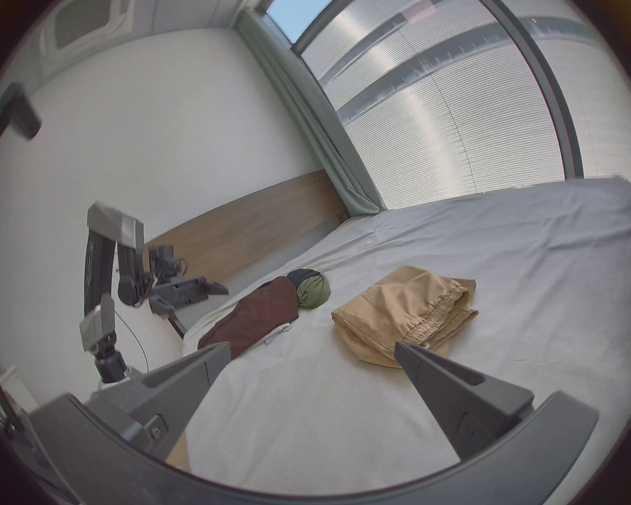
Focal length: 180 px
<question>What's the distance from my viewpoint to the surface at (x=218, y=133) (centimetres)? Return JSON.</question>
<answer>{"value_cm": 97.1}</answer>
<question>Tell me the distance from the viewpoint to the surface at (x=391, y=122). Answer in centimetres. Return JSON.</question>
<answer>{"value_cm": 95.2}</answer>
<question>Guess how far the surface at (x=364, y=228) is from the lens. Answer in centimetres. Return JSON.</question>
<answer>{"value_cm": 105.1}</answer>
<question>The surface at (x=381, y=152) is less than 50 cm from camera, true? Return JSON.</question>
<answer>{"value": false}</answer>
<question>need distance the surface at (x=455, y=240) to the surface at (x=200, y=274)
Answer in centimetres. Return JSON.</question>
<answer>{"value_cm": 112.6}</answer>
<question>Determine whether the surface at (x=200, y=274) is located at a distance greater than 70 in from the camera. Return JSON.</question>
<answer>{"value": false}</answer>
